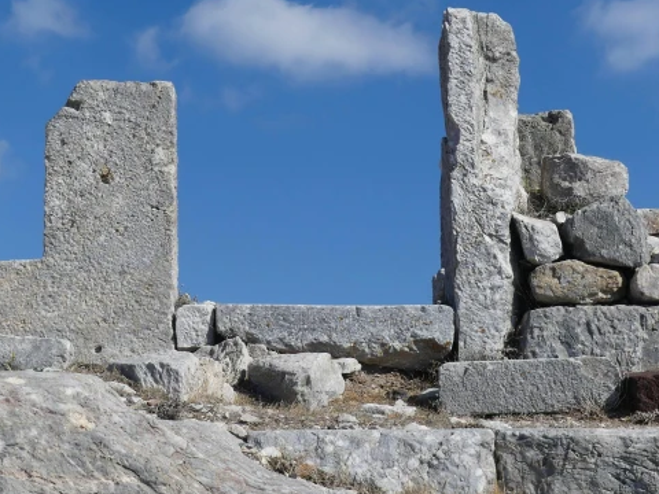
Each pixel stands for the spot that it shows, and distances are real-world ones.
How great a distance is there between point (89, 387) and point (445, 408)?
3.56m

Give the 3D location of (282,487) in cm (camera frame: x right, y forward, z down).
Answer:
(-19, 468, 97)

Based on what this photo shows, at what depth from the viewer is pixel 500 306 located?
8.34m

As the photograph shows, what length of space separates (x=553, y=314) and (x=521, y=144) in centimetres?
177

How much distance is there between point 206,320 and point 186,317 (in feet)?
0.49

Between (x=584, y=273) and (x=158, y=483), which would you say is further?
(x=584, y=273)

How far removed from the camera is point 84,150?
850 cm

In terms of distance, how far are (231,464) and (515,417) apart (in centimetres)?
338

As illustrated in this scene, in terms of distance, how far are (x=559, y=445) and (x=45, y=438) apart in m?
3.02

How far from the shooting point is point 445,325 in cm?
828

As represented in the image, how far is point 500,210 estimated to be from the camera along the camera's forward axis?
843 cm

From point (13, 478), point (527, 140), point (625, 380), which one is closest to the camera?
point (13, 478)

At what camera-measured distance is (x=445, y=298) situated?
340 inches

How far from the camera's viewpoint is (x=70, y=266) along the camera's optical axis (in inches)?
331

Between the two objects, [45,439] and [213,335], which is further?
[213,335]

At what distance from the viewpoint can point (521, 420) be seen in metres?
7.58

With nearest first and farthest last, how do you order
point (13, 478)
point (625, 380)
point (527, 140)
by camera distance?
point (13, 478)
point (625, 380)
point (527, 140)

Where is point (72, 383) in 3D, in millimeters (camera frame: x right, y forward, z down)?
(-1025, 4616, 544)

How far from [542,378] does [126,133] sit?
3.46 m

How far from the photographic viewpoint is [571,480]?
625 centimetres

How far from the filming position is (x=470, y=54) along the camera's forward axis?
28.3ft

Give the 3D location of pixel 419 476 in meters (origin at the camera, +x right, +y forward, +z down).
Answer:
(0.47, 6.13, 1.21)
